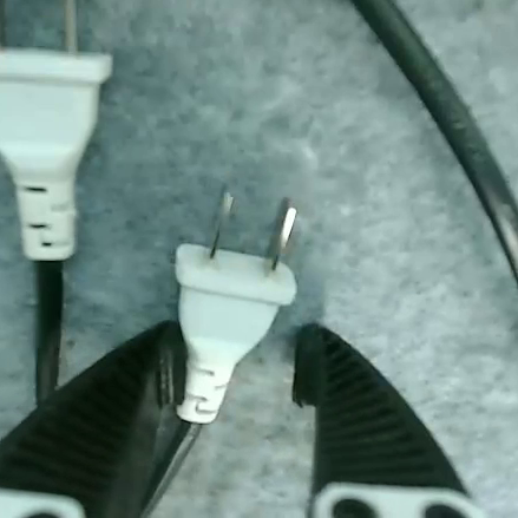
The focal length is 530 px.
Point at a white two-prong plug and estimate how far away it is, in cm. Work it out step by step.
Pixel: (231, 296)
Edge pixels: (179, 309), (279, 309)
Span in pixels = 279 - 179 = 100 px
True span ≈ 2.2 cm
Depth = focal length × true span / span in pixels = 530 × 2.2 / 100 = 11.7 cm
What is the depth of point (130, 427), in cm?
9.2
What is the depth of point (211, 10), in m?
0.10
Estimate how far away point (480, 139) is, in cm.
10.3
